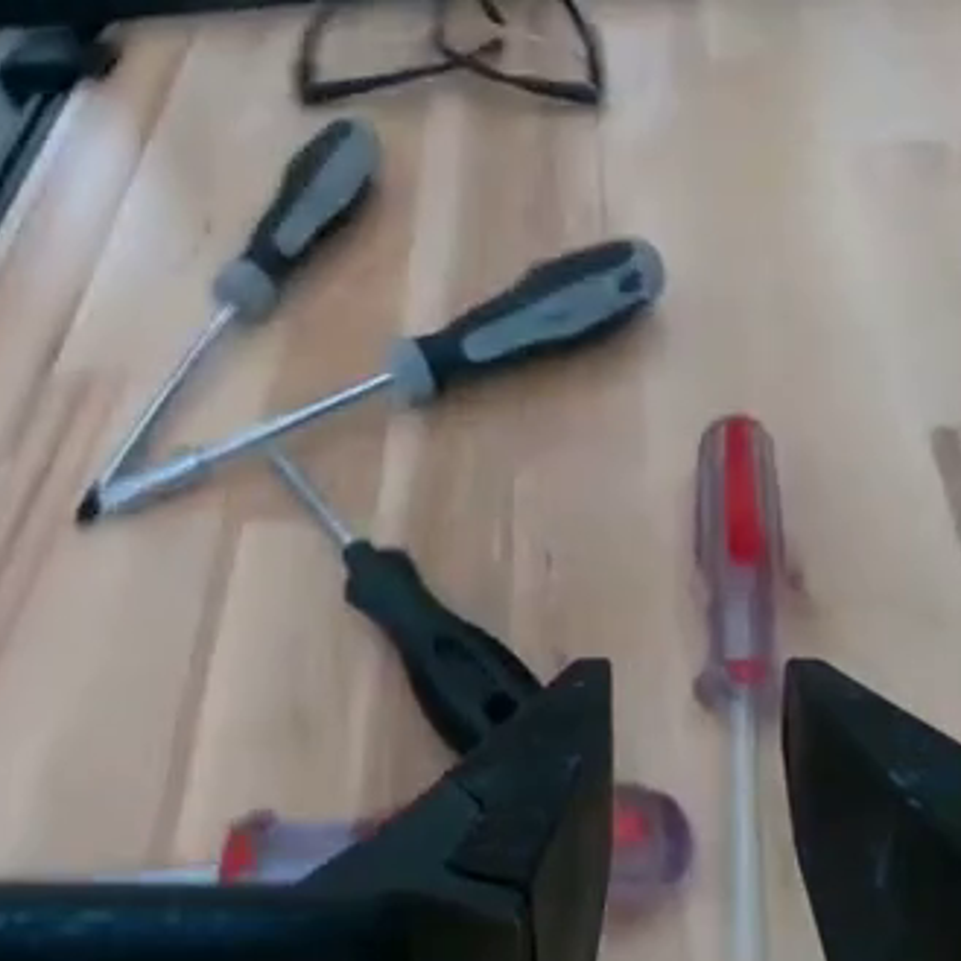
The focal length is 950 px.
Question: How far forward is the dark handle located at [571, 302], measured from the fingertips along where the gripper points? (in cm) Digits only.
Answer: 22.9

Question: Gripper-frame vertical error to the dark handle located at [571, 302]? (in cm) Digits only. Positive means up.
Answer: 1.6

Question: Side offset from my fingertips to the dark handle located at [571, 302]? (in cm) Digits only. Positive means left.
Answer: 2.4

